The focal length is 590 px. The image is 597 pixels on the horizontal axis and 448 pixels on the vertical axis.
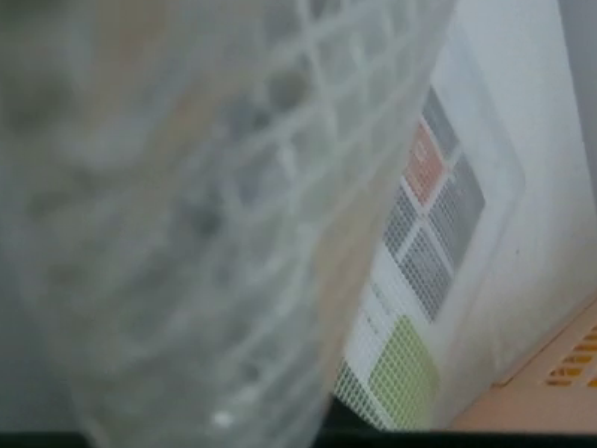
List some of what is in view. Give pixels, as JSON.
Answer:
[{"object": "blurred mesh", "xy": [209, 253]}]

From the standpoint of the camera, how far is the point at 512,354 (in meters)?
0.32

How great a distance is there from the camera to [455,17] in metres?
0.31

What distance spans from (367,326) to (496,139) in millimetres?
165

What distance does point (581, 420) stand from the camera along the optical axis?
228 millimetres

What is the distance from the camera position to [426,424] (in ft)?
0.78

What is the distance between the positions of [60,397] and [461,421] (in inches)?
7.16

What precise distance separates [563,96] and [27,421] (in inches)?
17.34

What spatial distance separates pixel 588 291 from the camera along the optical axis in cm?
43.7

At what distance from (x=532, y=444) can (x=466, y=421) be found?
0.23 m

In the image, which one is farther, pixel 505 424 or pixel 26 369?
pixel 505 424

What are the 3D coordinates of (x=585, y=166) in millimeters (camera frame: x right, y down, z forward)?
(220, -44, 472)

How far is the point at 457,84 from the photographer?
300 mm

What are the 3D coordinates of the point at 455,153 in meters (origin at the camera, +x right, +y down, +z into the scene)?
(0.074, -0.034, 0.288)

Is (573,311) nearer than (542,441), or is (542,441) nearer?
(542,441)

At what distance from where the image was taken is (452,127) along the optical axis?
0.29m

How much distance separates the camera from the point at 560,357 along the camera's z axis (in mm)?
312
